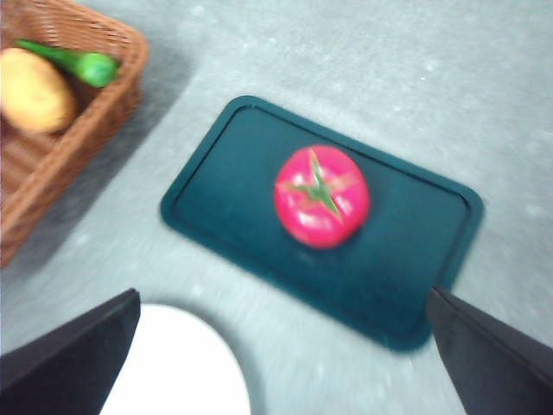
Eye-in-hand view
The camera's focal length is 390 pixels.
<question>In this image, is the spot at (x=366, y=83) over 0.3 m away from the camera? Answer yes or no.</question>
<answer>Yes</answer>
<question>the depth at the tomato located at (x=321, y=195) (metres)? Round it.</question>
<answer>0.29 m</answer>
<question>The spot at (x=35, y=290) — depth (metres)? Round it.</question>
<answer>0.35 m</answer>
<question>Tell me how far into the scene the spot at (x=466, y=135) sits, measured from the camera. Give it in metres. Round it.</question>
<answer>0.37 m</answer>
